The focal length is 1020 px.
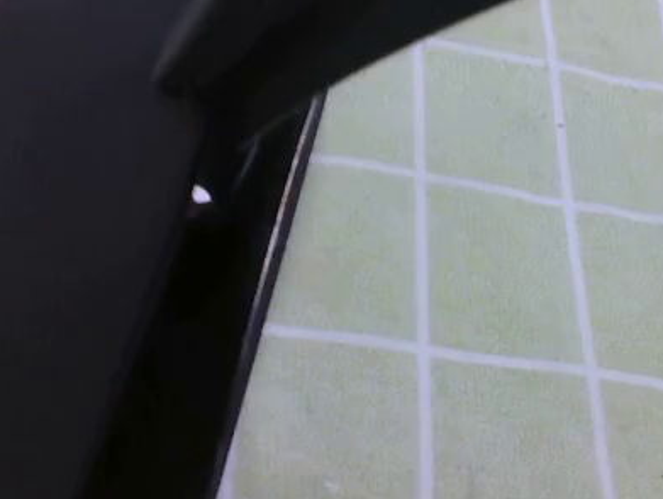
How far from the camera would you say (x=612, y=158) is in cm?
25.5

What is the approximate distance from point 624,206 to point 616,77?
0.143 feet

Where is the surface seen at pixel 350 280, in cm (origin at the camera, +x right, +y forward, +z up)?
(0.4, 21.7, -0.7)

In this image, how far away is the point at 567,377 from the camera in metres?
0.215

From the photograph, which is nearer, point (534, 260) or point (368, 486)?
point (368, 486)

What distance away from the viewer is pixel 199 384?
18.9cm

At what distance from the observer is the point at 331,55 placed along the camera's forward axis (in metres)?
0.135

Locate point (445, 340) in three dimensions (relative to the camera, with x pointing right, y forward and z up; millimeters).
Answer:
(24, 214, -19)

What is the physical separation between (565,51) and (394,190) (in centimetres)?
7.4

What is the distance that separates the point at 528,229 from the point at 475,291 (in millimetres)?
24

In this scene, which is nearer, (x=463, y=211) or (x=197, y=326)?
(x=197, y=326)

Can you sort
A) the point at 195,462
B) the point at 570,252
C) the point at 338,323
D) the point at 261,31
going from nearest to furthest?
the point at 261,31, the point at 195,462, the point at 338,323, the point at 570,252

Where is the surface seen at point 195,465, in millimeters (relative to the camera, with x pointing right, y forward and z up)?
(-24, 181, -38)

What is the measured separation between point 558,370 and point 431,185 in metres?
0.052

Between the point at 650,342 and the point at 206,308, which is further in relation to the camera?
the point at 650,342

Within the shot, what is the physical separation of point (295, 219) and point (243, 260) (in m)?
0.022

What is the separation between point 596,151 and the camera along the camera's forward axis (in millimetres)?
255

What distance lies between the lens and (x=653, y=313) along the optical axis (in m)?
0.230

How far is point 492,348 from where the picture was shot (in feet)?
0.707

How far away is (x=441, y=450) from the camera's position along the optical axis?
19.9cm

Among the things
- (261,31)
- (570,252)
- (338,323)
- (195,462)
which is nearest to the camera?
(261,31)

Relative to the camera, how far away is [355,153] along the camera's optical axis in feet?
0.778

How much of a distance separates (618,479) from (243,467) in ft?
0.248
